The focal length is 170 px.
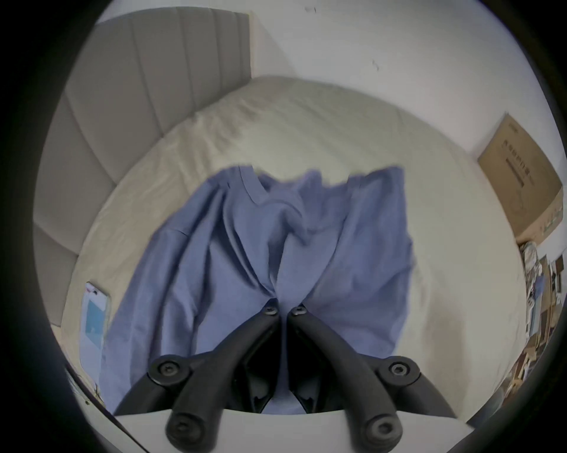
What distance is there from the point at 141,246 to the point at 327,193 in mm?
254

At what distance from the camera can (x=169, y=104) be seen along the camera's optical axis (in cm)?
26.7

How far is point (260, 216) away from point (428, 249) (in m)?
0.242

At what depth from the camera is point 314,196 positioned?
0.659 feet

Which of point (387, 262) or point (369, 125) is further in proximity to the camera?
point (369, 125)

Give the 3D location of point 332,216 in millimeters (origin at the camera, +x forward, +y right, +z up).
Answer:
(183, 55, 11)

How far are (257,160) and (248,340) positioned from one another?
23.4 cm

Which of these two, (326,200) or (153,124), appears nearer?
(326,200)

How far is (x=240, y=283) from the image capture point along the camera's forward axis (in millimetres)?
143

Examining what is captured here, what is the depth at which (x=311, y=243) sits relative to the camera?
16.1 centimetres

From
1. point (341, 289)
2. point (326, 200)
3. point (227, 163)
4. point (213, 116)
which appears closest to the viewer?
point (341, 289)

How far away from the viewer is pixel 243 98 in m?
0.389

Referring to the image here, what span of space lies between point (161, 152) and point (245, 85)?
0.474m

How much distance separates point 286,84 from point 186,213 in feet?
2.072

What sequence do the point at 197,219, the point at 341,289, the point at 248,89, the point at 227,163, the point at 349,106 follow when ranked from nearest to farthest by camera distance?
the point at 341,289 → the point at 197,219 → the point at 227,163 → the point at 349,106 → the point at 248,89

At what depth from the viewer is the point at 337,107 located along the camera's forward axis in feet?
1.247

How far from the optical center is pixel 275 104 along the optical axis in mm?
358

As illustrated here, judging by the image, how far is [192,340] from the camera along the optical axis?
4.76 inches

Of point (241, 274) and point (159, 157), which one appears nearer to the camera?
point (241, 274)

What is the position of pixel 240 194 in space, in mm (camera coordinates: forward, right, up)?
(181, -48, 37)

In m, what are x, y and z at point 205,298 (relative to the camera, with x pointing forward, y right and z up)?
(0.140, -0.075, -0.069)

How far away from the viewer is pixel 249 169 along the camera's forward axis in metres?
0.203

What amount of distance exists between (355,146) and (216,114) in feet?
1.085
